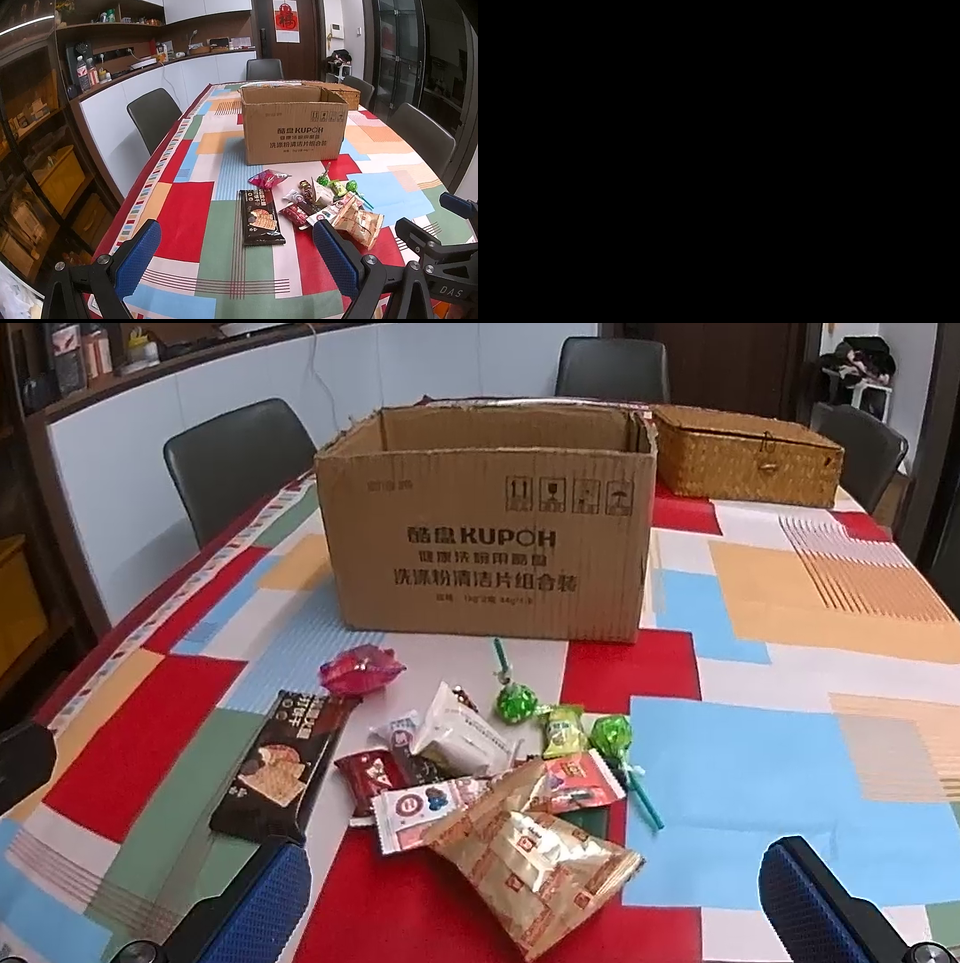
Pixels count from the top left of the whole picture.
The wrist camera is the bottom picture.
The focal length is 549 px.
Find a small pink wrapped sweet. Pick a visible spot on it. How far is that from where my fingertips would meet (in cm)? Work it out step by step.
Where the fingertips would meet: at (541, 828), depth ≈ 12.9 cm
Small pink wrapped sweet: at (361, 672), depth ≈ 33.6 cm
Forward = object depth - fingertip depth = 33.6 - 12.9 = 20.7 cm
Right of the fingertips ≈ -11.2 cm
Down from the fingertips ≈ -4.0 cm
Straight-line distance = √(forward² + right² + down²) = √(20.7² + (-11.2)² + (-4.0)²) = 23.9 cm
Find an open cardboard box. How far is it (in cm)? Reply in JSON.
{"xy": [489, 537], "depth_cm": 36.0}
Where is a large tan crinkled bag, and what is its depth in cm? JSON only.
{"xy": [542, 865], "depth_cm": 22.1}
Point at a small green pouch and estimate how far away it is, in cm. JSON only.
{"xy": [566, 732], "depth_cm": 32.4}
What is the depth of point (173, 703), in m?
0.361
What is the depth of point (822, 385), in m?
1.937
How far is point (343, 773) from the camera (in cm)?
30.0
